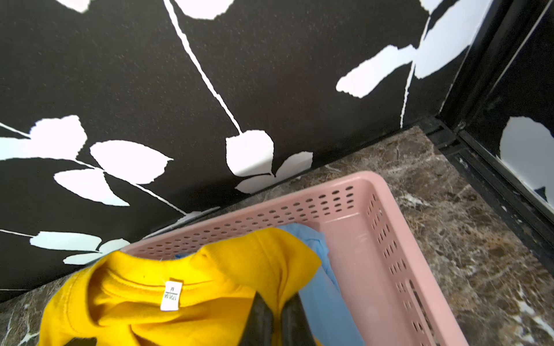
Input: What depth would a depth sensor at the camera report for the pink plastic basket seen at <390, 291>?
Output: 8.1 in
